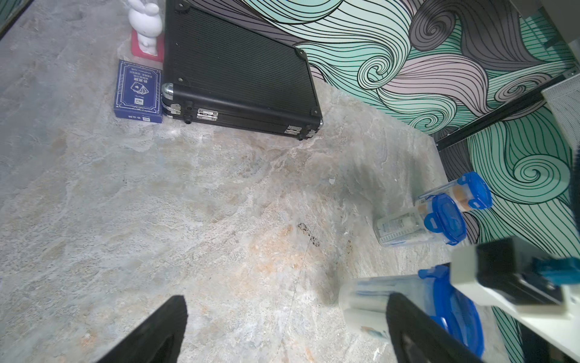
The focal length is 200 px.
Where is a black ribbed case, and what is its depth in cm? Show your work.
Position in the image: (239, 79)
Edges: (163, 58), (313, 80)
Span in pixels = √((313 − 163)² + (80 − 58)²) = 152 px
Actual span ≈ 28.8 cm
Depth = focal length × actual span ÷ span in pixels = 200 × 28.8 ÷ 152 = 37.9 cm
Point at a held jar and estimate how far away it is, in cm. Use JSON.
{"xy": [376, 298], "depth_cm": 27.1}
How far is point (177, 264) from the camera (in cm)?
27.9
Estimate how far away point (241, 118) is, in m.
0.371
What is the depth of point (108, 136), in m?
0.297
